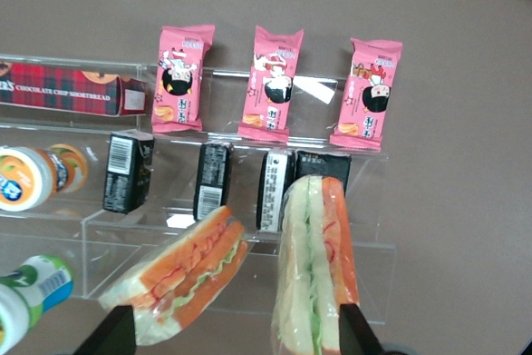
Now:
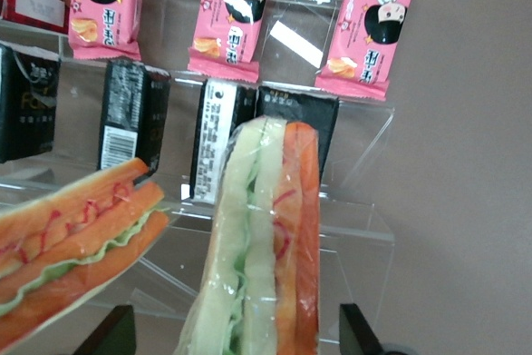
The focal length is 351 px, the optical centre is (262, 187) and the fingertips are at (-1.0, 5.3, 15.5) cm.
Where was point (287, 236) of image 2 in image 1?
[334, 249]
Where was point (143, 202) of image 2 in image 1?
[234, 234]
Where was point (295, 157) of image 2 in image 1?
[332, 201]
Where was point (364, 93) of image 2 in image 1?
[365, 145]
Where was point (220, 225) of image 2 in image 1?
[294, 246]
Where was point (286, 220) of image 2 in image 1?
[332, 240]
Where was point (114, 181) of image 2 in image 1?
[217, 222]
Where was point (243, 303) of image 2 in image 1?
[315, 288]
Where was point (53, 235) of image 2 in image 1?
[195, 258]
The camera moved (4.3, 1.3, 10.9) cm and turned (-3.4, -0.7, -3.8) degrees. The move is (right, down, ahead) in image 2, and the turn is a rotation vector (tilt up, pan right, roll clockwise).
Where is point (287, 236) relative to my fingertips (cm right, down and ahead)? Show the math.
Match in image 1: (334, 249)
Lens distortion: small
Corrected for the turn = (334, 249) rotated by (3.4, 0.7, 3.8) degrees = (334, 233)
Parallax in x = 334 - 287 = 47 px
Pixels from centre = 334 - 262 = 72 px
Depth = (focal length * move right - pixels from centre * move ahead) / parallax = (351 * 4.3 - 72 * 10.9) / 47 = (1509.3 - 784.8) / 47 = 724.5 / 47 = 15.4 cm
Right of the camera = (x - centre x) * depth / focal length = (287 - 262) * 15.4 / 351 = 1.1 cm
Down from the camera = (y - centre y) * depth / focal length = (236 - 187) * 15.4 / 351 = 2.1 cm
From the fingertips = (right, down, depth) - fingertips = (1.1, 2.1, 15.4) - (-1.0, 5.3, 15.5) = (2.1, -3.2, -0.1) cm
Is that point where the fingertips would close? no
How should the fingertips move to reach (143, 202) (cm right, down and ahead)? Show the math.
Match in image 1: (234, 234)
Lens distortion: small
Corrected for the turn = (234, 234) rotated by (3.4, 0.7, 3.8) degrees = (236, 211)
Parallax in x = 236 - 143 = 93 px
Pixels from centre = 236 - 262 = -26 px
Depth = (focal length * move right - pixels from centre * move ahead) / parallax = (351 * 4.3 - (-26) * 10.9) / 93 = (1509.3 - (-283.4)) / 93 = 1792.7 / 93 = 19.3 cm
Right of the camera = (x - centre x) * depth / focal length = (143 - 262) * 19.3 / 351 = -6.5 cm
Down from the camera = (y - centre y) * depth / focal length = (202 - 187) * 19.3 / 351 = 0.8 cm
From the fingertips = (right, down, depth) - fingertips = (-6.5, 0.8, 19.3) - (-1.0, 5.3, 15.5) = (-5.5, -4.5, 3.8) cm
Is that point where the fingertips would close? no
